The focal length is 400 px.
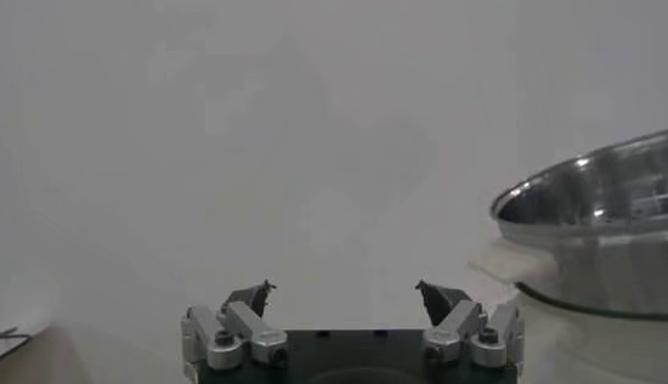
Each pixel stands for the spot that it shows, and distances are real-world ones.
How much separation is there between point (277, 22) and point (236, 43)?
73 mm

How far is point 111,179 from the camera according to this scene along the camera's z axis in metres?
0.637

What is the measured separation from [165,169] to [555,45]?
68.0cm

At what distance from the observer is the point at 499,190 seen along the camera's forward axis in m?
0.693

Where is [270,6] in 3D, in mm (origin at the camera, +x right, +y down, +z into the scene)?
(-101, -293, 632)

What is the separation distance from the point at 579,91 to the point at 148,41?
718 mm

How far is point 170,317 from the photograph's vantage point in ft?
2.190

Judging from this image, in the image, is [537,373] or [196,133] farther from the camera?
[196,133]

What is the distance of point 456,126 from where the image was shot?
677mm

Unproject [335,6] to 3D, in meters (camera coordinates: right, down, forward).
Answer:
(0.003, -0.295, 0.641)

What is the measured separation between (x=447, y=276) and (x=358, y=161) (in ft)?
0.838

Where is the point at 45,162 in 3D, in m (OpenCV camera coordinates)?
(-0.464, -0.048, 0.626)

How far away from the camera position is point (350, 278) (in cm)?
68.8

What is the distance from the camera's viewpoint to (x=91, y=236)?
0.643m

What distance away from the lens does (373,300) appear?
0.695m

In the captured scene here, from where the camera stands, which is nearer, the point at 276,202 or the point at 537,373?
the point at 537,373

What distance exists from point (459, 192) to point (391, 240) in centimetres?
14.1

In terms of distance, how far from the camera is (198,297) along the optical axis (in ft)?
2.193

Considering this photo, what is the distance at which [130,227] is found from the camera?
0.647m

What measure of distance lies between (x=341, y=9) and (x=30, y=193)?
583mm
